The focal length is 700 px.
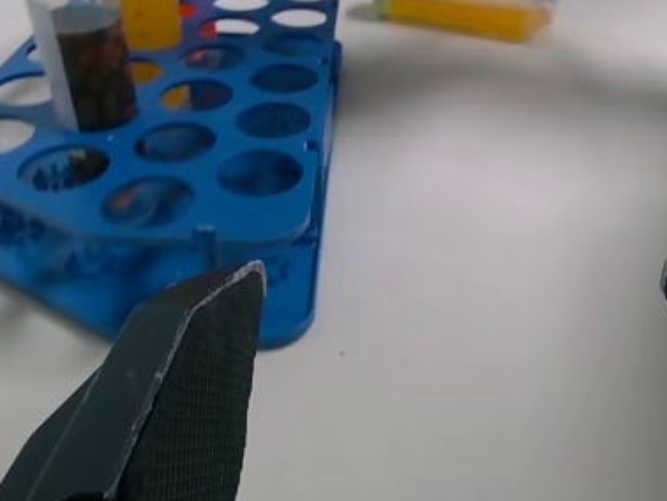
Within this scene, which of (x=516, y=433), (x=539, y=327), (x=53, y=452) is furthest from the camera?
(x=539, y=327)

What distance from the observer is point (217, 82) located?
0.948ft

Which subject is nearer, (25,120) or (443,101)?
(25,120)

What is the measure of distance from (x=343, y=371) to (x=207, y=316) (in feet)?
0.50

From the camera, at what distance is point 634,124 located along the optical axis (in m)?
0.36

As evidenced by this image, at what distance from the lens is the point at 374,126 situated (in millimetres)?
353

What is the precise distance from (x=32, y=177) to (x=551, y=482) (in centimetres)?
19.1

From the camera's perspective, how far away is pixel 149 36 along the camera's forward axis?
0.31 metres

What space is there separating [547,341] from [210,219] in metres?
0.12

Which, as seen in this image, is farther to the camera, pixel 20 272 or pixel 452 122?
pixel 452 122

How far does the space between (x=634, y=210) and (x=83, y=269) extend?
227 millimetres

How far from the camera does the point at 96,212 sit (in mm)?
220

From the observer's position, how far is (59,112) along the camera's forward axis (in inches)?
10.00

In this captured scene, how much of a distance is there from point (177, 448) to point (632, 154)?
0.32 metres

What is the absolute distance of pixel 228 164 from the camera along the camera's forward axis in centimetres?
24.3

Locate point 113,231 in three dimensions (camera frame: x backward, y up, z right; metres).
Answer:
(-0.213, 0.006, -0.064)

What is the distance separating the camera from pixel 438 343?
0.24 meters

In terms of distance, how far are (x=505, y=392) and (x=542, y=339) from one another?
2.9 cm

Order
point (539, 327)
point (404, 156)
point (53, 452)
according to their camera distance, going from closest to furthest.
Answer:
point (53, 452)
point (539, 327)
point (404, 156)

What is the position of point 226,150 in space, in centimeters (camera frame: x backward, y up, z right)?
(-24.6, 3.5, -3.6)

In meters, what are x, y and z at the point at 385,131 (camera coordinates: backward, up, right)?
(-0.348, 0.060, 0.026)

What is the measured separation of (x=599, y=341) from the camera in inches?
9.36

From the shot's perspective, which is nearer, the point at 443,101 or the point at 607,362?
the point at 607,362
